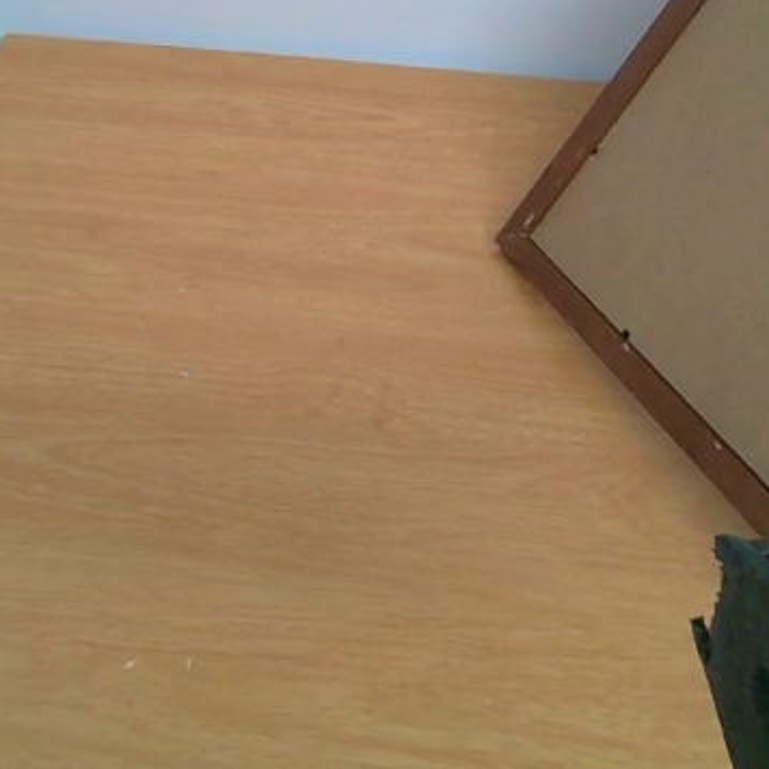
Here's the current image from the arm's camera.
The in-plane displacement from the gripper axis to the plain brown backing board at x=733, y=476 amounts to 21.1 centimetres to the right and 19.8 centimetres down.
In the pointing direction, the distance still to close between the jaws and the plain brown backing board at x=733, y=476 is 26.9 centimetres.
